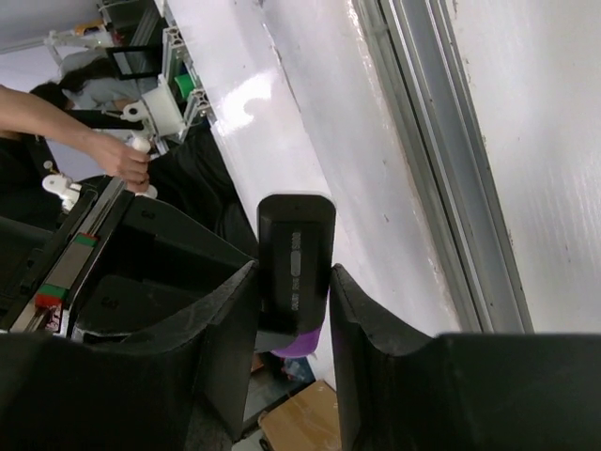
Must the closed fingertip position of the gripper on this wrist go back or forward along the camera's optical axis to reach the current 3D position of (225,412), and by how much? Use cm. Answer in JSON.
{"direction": "back", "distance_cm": 5.6}

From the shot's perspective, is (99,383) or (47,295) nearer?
(99,383)

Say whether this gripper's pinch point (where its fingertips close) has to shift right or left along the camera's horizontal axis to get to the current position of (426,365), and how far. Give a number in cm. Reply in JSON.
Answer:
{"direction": "right", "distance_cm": 1.9}

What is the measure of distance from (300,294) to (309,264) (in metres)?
0.01

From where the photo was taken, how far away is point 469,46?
192mm

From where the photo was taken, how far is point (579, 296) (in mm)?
195

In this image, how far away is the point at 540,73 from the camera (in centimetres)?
16.6

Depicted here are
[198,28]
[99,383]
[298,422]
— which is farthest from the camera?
[298,422]

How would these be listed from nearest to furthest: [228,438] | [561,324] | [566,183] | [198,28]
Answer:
[228,438] → [566,183] → [561,324] → [198,28]

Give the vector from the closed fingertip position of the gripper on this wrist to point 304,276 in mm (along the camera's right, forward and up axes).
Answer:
(4, -20, 0)

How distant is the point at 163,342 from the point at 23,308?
2.99 inches

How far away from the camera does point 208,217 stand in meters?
1.04

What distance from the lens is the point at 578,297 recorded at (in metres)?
0.20

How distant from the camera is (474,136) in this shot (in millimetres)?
214

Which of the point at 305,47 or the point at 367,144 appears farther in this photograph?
the point at 305,47

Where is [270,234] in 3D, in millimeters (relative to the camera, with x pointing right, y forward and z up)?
(-12, 120, -4)

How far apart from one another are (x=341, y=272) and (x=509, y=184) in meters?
0.13

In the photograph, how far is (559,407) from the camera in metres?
0.03

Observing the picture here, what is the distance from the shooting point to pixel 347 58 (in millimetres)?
273

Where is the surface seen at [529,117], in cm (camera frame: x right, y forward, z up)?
(10.8, 18.0, 5.2)

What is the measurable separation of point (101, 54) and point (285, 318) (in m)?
2.30

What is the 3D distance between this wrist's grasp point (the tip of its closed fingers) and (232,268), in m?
0.03

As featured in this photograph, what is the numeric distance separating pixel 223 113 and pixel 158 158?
1.492ft

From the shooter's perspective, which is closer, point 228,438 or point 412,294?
point 228,438

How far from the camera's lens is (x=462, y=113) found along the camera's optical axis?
0.21 metres

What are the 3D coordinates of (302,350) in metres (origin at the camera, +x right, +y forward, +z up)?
(-0.002, 0.149, -0.052)

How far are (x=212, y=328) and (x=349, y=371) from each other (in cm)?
3.3
